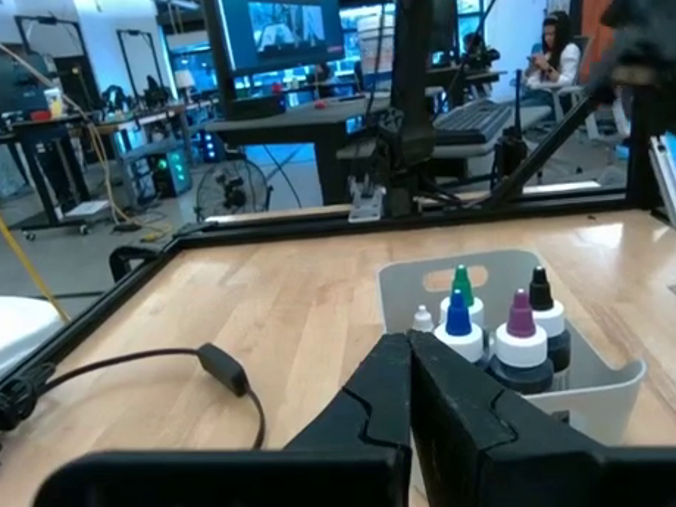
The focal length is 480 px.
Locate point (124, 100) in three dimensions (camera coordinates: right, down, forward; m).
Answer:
(-1.991, -1.427, 4.531)

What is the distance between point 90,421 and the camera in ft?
1.337

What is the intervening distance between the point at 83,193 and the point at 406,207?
4.077m

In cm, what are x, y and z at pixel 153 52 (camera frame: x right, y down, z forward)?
(-187.8, -205.8, 495.1)

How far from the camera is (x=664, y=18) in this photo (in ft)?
1.098

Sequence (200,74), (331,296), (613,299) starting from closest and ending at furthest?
(613,299) < (331,296) < (200,74)

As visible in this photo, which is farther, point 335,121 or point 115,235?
point 115,235

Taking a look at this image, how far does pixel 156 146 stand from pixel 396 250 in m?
4.180

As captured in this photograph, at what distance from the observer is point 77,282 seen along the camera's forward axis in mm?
2900

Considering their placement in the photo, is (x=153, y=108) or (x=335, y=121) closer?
(x=335, y=121)

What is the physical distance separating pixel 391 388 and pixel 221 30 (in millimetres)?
1262

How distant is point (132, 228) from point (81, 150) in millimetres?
926

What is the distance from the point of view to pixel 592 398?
0.779ft

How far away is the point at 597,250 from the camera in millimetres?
579

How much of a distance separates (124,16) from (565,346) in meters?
5.596

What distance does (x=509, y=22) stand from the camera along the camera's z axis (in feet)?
11.111

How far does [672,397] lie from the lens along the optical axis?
1.087 ft

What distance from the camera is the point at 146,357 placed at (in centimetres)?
49.1

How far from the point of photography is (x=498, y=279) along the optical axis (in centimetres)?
41.0

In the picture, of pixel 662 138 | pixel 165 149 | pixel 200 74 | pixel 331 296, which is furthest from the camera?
pixel 200 74

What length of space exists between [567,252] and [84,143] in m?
4.250

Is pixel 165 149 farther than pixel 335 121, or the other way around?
pixel 165 149

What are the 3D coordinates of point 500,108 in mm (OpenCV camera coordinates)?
(406, -363, 1172)
